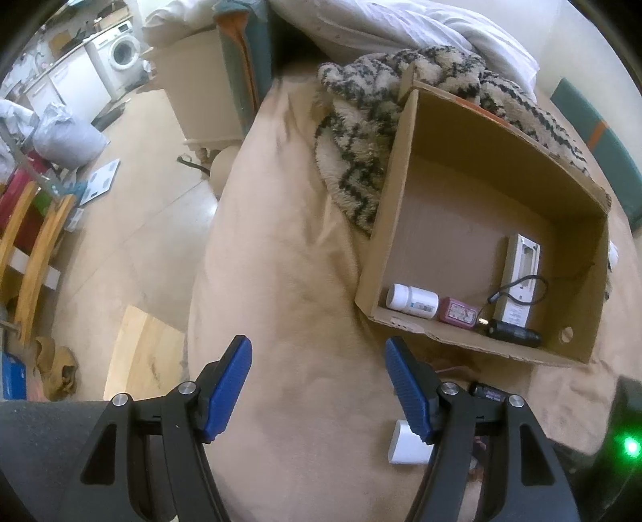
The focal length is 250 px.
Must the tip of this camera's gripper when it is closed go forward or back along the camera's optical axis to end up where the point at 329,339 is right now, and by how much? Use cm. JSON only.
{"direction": "forward", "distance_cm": 9.3}

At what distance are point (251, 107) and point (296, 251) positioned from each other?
0.360 meters

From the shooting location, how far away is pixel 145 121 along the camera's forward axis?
1085 mm

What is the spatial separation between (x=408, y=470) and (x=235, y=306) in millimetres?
243

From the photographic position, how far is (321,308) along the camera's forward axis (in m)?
0.233

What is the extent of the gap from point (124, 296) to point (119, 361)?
0.985ft

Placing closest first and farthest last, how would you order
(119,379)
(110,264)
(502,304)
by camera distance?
(502,304), (119,379), (110,264)

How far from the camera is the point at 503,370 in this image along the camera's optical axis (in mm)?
212

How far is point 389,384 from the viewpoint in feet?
0.687

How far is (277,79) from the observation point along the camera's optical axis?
38.5cm

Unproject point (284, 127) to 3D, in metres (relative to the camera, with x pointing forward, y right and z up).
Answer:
(0.324, -0.051, 0.220)

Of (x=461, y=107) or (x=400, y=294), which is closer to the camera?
(x=461, y=107)

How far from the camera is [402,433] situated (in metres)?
0.172

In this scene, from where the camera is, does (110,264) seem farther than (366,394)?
Yes

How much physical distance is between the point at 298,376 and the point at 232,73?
0.507 metres

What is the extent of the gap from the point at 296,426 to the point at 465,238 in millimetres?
261

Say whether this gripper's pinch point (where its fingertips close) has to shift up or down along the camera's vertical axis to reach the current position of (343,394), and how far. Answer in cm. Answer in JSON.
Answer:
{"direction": "down", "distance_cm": 7.6}

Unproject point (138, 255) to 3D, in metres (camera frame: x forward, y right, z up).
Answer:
(0.756, -0.680, 0.067)

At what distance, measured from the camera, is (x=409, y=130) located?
0.473ft

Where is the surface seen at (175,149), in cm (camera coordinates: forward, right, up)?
(95.2, -69.5, 60.4)

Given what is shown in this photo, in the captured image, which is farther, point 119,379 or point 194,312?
point 119,379

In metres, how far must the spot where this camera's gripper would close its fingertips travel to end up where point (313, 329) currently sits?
0.098

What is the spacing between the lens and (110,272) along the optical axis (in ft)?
2.392

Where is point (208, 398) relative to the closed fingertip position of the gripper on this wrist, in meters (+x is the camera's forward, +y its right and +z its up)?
(-0.062, -0.036, -0.007)

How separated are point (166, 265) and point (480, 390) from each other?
2.963 ft

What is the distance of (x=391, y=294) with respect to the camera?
227 mm

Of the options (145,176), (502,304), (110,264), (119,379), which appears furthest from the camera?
(145,176)
